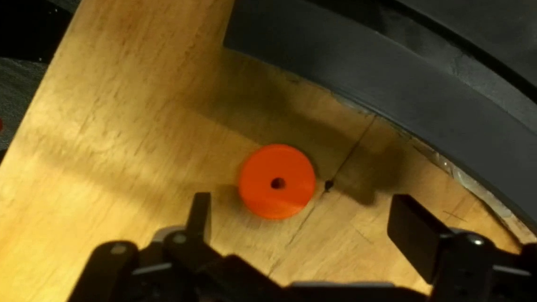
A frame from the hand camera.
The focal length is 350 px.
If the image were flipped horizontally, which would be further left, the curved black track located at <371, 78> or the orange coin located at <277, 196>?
the curved black track
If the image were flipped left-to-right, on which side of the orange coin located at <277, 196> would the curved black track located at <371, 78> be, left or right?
left
